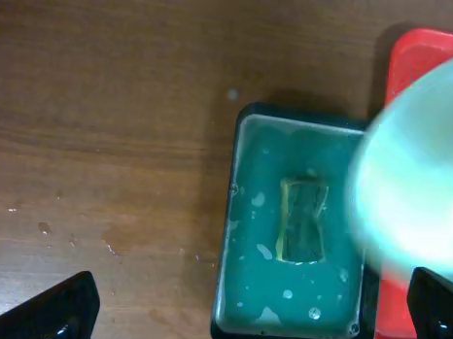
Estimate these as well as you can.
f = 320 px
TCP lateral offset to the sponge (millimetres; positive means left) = -54
